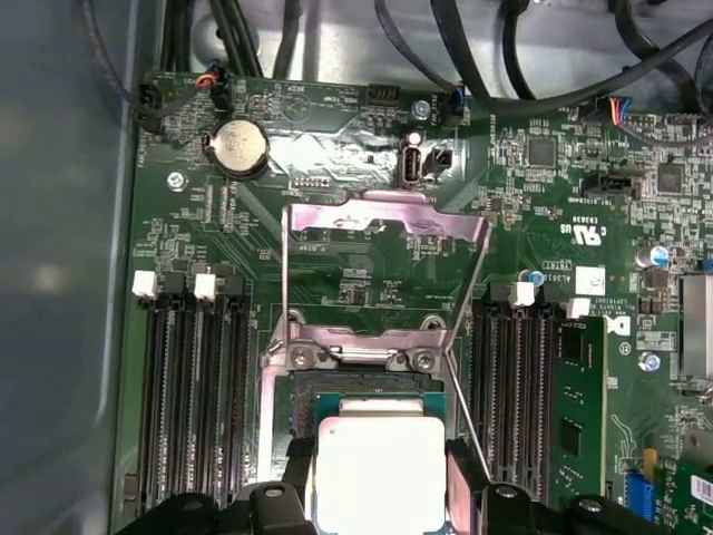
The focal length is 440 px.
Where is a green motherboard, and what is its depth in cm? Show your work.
Position in the image: (575, 197)
Opposite edges: (127, 304), (679, 304)
Apparent size = 679 − 127 = 552 px
Real size ≈ 22.3 cm
Depth = focal length × real size ÷ apparent size = 440 × 22.3 ÷ 552 = 17.8 cm
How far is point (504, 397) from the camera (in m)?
0.17
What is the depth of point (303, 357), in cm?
16.5
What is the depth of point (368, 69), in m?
0.19
